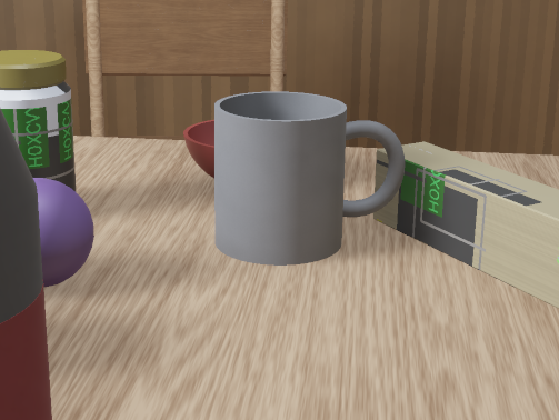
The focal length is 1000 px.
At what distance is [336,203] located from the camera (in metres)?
0.565

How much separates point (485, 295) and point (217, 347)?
151 millimetres

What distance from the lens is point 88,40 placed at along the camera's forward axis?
205.6cm

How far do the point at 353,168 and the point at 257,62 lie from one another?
1.394m

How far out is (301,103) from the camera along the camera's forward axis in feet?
1.962

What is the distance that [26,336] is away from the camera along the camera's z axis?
226mm

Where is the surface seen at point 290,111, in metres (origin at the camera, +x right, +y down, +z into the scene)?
(0.007, -0.059, 0.602)

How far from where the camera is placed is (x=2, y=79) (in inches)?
22.90

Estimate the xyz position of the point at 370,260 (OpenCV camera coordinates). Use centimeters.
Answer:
(5.2, 2.9, 56.6)

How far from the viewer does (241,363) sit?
17.55 inches

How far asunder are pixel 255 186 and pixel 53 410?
18.5cm

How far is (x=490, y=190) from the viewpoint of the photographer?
0.539 metres

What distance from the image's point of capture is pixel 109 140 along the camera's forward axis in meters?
0.804

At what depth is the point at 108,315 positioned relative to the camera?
493 mm

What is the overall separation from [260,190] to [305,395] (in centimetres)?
15.4

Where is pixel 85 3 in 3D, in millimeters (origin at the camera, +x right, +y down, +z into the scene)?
(-397, -421, 2039)
